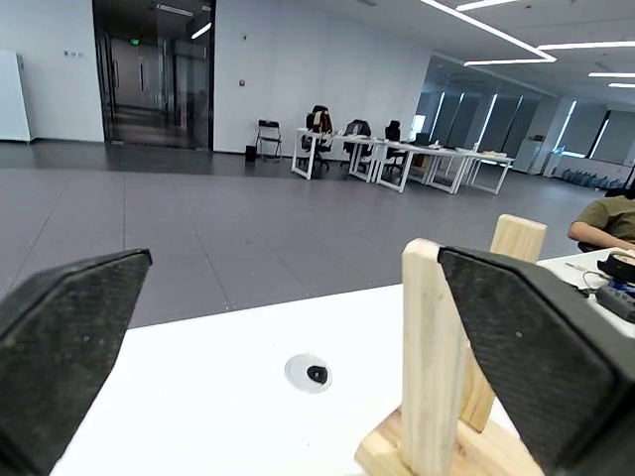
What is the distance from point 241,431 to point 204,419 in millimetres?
40

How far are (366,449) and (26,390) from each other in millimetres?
293

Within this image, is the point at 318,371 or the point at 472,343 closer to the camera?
the point at 472,343

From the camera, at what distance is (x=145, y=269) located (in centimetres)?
9.4

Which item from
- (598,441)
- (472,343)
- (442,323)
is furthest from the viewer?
(442,323)

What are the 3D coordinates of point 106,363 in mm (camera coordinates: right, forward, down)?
(-53, 76, 29)

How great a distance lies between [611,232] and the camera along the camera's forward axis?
1.41 meters

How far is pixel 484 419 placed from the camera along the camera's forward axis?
310 mm

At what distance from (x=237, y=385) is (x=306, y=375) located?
0.272 ft

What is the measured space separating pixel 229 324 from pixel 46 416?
389mm

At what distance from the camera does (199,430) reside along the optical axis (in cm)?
29.1

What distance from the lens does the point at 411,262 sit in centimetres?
19.0

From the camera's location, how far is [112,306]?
0.08m

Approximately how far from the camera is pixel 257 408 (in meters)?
0.32

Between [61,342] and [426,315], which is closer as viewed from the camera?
[61,342]

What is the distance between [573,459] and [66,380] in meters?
0.10

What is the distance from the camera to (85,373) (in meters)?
0.07

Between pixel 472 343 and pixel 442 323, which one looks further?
pixel 442 323

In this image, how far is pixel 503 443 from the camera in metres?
0.30

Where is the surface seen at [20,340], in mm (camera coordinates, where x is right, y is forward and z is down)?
(-51, 52, 16)

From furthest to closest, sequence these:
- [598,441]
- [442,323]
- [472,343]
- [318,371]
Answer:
[318,371], [442,323], [472,343], [598,441]

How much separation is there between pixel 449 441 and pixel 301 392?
0.17m

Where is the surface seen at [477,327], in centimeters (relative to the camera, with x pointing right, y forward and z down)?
(4.2, 7.8, 2.0)
